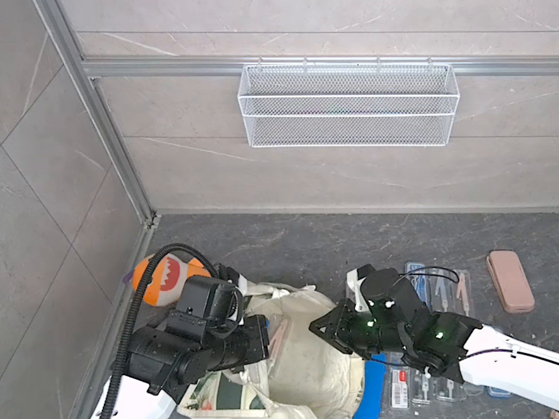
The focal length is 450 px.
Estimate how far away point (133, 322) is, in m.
0.502
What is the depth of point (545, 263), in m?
1.127
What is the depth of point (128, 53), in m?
0.925
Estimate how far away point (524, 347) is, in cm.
53.2
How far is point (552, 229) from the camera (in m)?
1.204
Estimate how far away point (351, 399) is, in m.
0.824
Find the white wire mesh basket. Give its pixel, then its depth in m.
(379, 98), 0.925 m
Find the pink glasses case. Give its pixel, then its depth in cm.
(516, 293), 104.4 cm
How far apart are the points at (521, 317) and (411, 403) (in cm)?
34.2
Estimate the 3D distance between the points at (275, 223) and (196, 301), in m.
0.685
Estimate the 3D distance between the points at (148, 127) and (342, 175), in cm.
48.4
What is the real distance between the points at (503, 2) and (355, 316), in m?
0.660
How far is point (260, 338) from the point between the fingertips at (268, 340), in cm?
11.0
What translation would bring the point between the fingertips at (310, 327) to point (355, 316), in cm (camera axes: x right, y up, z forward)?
7.4, 3.0, -7.6
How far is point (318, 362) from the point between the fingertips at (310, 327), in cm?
15.4
